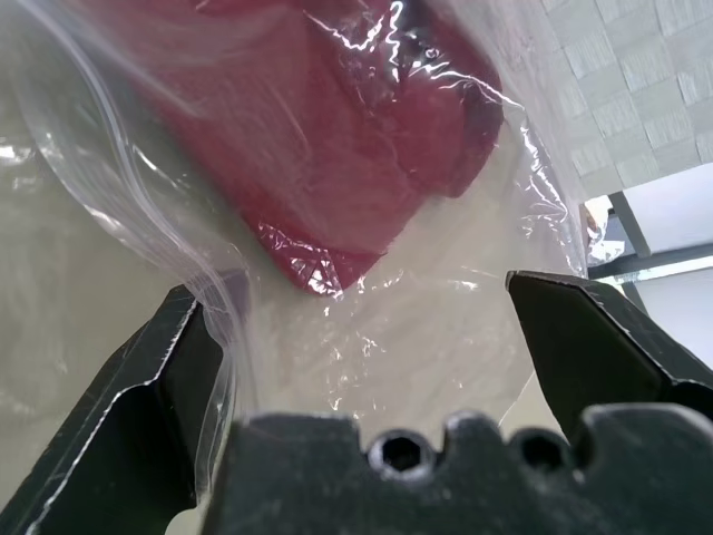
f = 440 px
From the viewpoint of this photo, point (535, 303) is 92 mm away.
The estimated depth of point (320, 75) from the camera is 119 mm.
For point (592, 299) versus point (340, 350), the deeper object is point (340, 350).
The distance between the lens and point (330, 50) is 121 mm.
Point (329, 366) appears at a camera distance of 135 mm.
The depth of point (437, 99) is 154 mm.
